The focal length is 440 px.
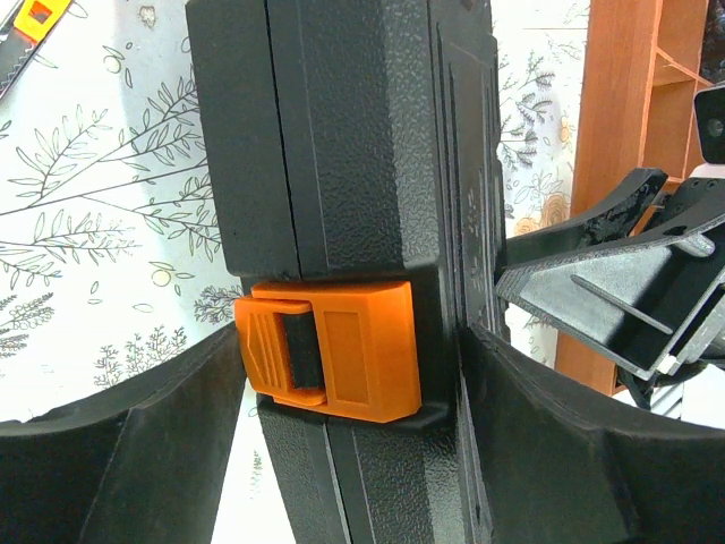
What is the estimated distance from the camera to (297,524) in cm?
15.3

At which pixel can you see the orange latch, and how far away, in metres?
(330,353), 0.115 metres

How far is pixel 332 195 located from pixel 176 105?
0.108 metres

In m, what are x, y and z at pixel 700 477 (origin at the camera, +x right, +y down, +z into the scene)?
(0.037, 0.022, 0.048)

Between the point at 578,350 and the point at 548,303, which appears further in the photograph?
the point at 578,350

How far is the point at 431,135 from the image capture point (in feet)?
0.343

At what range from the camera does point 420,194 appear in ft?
0.347

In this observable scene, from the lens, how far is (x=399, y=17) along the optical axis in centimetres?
9.6

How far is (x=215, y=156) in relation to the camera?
4.93 inches

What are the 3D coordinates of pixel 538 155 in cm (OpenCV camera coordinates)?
(12.8, -9.1, 32.5)

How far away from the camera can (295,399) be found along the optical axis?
124 millimetres

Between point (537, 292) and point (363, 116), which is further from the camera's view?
point (537, 292)

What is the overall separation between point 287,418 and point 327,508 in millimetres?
34

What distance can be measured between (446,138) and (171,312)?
0.451ft

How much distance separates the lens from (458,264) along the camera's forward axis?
0.416ft

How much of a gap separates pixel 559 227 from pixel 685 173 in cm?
21.8

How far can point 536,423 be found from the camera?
86mm

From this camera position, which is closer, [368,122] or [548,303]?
[368,122]
